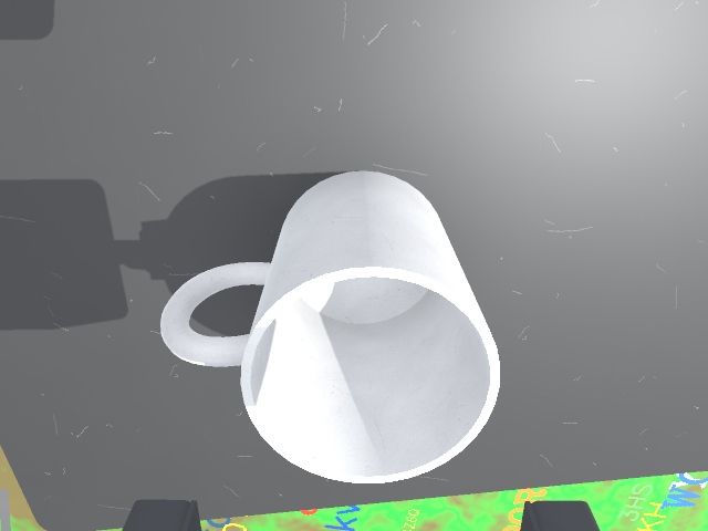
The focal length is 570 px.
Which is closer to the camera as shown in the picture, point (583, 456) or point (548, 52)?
point (548, 52)

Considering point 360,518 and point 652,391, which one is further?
point 360,518

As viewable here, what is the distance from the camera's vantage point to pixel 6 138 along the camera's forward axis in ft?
0.82

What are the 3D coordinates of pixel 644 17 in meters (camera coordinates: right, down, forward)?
(0.118, -0.101, 0.232)

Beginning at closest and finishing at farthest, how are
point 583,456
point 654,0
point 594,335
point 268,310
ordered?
point 268,310, point 654,0, point 594,335, point 583,456

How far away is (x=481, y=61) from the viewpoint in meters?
0.24

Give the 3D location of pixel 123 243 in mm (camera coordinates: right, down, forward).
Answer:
(-109, -10, 269)

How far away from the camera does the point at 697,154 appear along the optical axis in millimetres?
255

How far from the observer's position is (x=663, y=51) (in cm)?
23.7

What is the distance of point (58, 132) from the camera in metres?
0.25

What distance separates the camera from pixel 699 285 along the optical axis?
0.28 m

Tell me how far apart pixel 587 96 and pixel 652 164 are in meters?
0.04

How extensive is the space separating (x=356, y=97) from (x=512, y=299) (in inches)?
4.89

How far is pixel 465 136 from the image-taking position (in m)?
0.25

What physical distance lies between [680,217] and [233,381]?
0.769 feet

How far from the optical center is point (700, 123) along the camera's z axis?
0.25m

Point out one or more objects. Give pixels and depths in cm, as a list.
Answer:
- mug [355,340]: 26.9 cm

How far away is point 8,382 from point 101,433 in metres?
0.05
